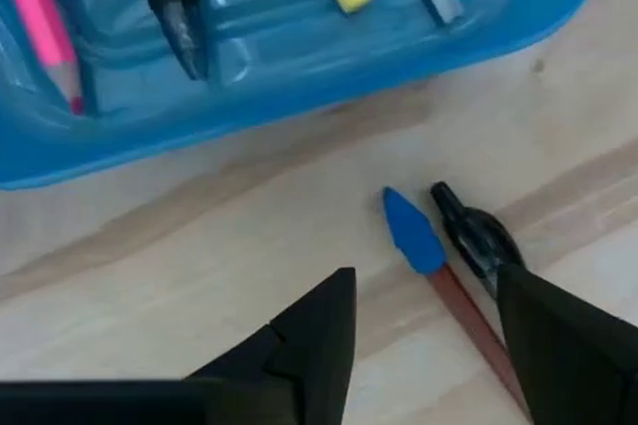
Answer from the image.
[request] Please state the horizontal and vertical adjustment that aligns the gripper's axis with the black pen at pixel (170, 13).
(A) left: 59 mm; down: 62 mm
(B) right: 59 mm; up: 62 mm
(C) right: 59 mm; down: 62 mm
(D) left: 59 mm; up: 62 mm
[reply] (D)
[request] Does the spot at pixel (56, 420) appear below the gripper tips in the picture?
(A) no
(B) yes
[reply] (B)
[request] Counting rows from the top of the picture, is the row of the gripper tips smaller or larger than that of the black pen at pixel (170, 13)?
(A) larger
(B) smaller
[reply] (A)
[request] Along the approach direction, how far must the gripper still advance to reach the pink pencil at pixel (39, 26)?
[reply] 10 mm
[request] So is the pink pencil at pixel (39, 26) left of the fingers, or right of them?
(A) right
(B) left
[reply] (B)
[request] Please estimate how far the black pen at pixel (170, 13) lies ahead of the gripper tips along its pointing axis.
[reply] 15 mm
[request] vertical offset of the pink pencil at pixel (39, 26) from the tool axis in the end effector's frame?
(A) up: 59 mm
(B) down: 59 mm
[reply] (A)
